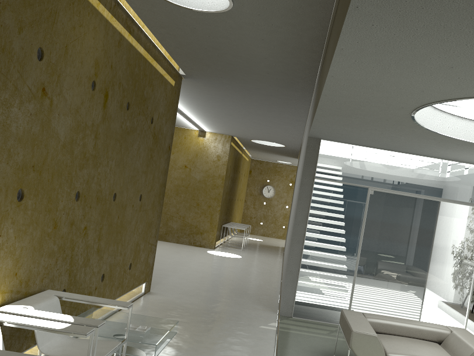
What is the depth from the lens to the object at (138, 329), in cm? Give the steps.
Edge pixels: (129, 326), (149, 329)
Real size across the line of sight: about 19.4 cm
Size in pixels = sqrt((149 - 129)^2 + (329 - 326)^2) = 20 px
Focal length: about 520 px
Depth = focal length * real size / size in pixels = 520 * 19.4 / 20 = 504.4 cm
